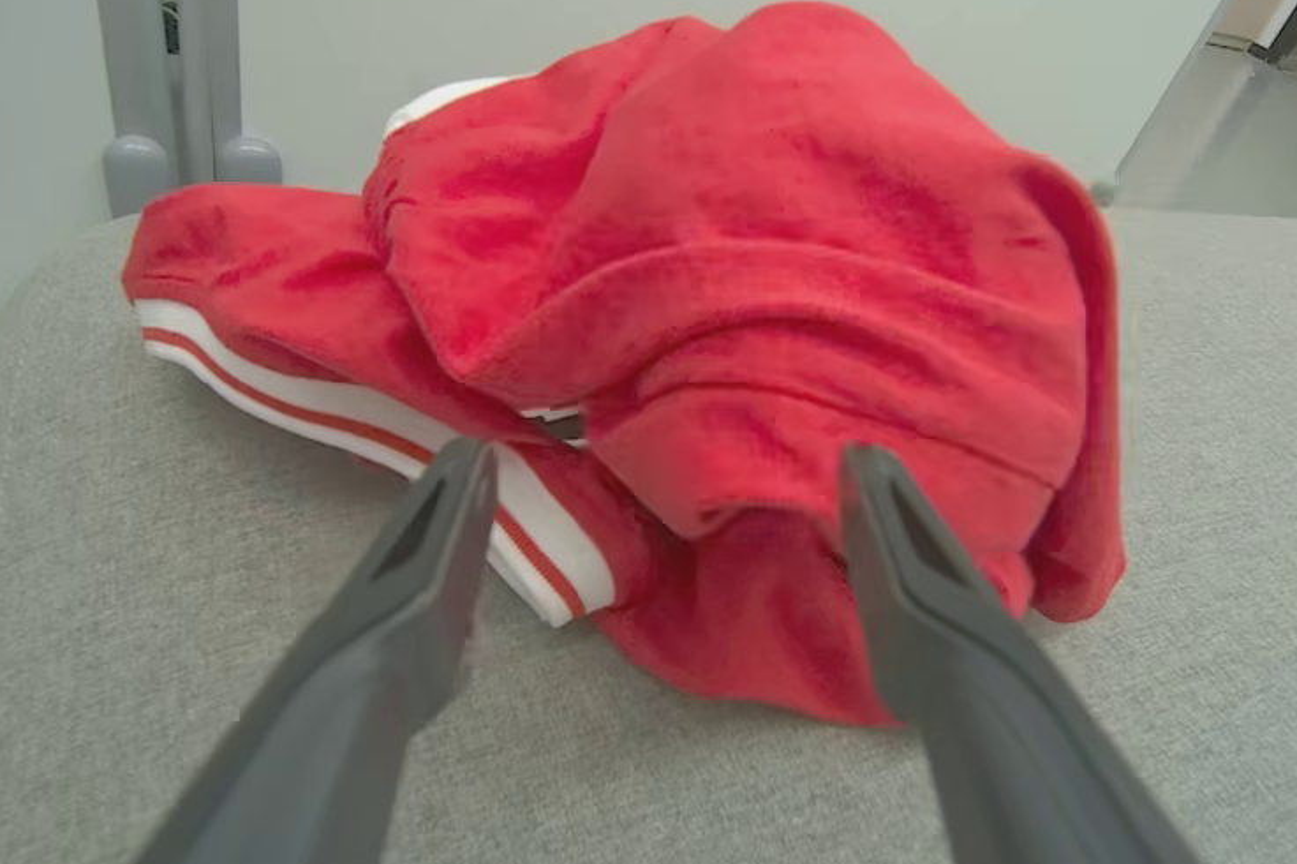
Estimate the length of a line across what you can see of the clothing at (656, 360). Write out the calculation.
True size ≈ 12.6 cm
Edges: (506, 581), (882, 28)
Size in pixels = sqrt((882 - 506)^2 + (581 - 28)^2) = 669 px
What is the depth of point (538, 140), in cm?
16.8
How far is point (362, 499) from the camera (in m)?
0.217
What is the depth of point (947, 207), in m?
0.127
